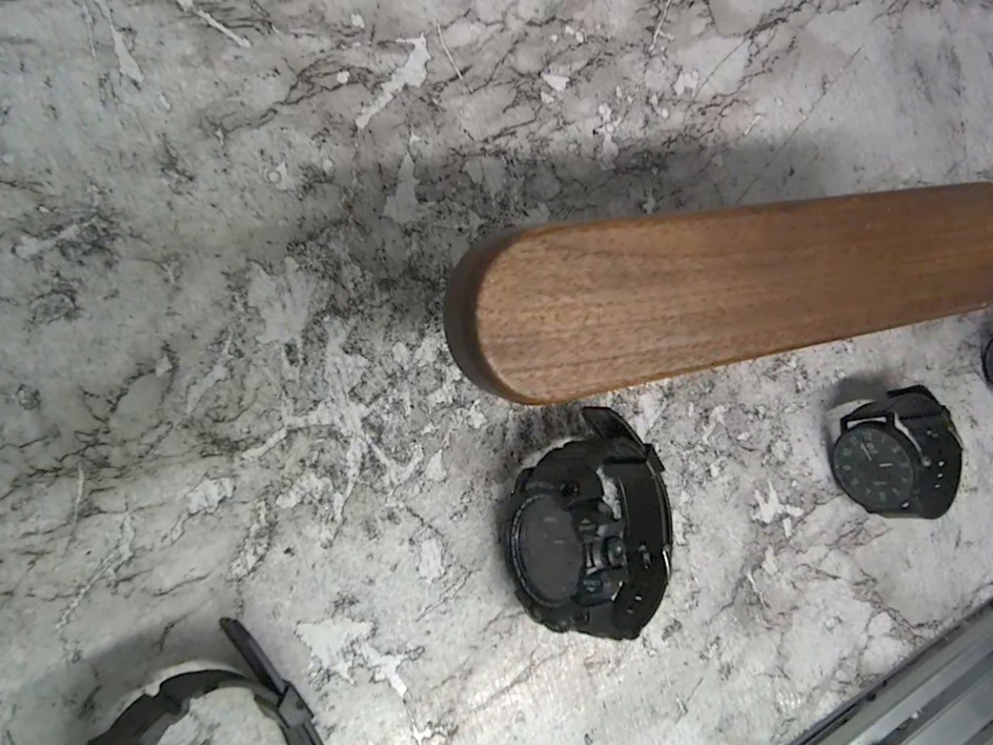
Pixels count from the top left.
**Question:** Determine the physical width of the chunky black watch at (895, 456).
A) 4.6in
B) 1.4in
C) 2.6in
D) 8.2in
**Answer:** C

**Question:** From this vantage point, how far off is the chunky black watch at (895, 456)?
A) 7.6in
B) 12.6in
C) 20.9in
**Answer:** B

